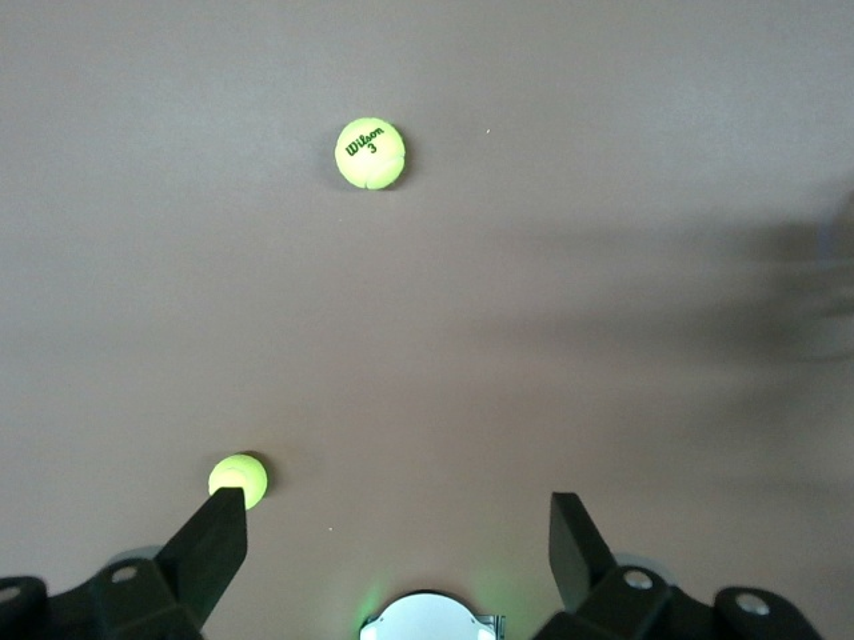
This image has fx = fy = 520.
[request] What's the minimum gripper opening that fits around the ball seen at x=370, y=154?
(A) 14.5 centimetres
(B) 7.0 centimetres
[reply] (B) 7.0 centimetres
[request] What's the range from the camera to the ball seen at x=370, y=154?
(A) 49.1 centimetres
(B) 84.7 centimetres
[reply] (A) 49.1 centimetres
